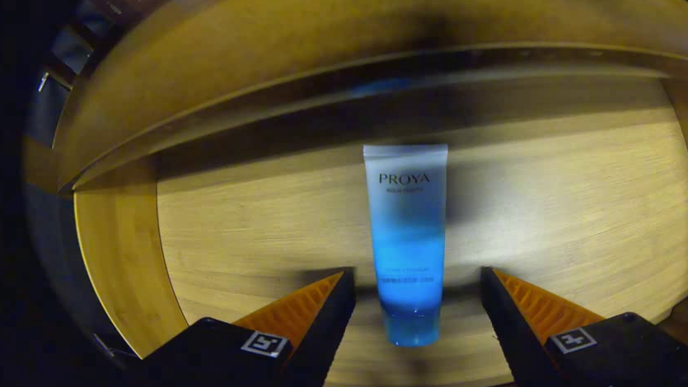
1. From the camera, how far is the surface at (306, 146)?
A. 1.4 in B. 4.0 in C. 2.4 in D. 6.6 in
D
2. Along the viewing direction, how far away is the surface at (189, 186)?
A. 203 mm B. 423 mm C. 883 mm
A
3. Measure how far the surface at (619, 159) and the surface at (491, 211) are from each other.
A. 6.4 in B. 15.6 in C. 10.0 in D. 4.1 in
D
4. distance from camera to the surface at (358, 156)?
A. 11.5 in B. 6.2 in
B
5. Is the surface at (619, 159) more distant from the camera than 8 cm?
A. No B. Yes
B
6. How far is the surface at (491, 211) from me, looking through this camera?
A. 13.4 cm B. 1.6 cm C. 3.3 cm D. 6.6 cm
A
